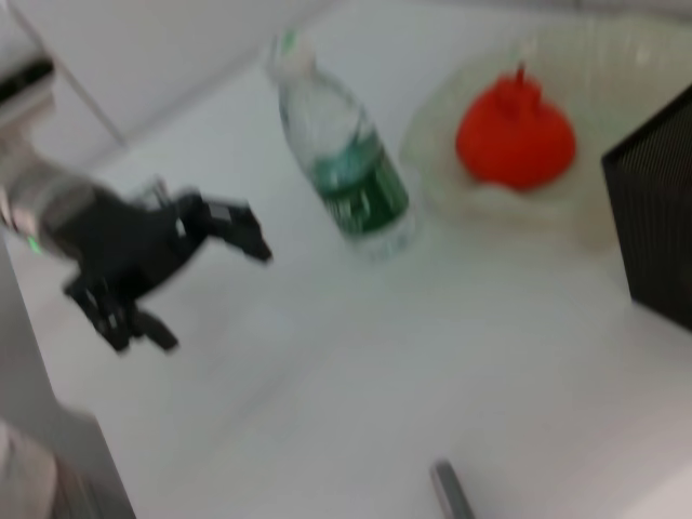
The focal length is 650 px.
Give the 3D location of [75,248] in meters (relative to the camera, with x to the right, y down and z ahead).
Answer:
(-0.162, -0.007, 0.384)

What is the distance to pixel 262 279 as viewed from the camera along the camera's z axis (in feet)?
1.78

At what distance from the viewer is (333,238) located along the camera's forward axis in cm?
54.4

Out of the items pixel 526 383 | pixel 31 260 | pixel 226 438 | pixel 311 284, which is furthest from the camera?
pixel 31 260

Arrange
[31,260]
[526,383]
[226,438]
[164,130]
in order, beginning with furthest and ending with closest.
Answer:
[164,130]
[31,260]
[226,438]
[526,383]

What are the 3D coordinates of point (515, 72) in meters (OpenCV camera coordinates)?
(0.132, -0.153, 0.537)

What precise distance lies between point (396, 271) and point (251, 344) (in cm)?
12.1

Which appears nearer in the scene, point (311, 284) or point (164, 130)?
point (311, 284)

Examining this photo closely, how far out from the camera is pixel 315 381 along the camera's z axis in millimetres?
436

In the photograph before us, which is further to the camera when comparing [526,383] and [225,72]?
[225,72]

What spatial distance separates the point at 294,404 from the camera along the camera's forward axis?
42.9cm

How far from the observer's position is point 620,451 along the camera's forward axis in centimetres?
32.1

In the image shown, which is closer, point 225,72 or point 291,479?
point 291,479

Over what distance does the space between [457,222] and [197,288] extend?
235mm

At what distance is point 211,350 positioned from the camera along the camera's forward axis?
1.649 ft

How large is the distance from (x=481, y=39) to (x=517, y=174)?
28.2 cm

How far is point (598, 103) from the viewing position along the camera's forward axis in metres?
0.51

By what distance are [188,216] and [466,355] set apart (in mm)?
185

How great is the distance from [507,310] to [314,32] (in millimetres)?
628

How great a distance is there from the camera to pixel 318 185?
0.46 m

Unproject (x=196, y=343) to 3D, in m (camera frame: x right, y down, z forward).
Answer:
(-0.124, 0.065, 0.518)

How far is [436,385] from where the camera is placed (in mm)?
394

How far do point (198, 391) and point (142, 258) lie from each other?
5.79 inches
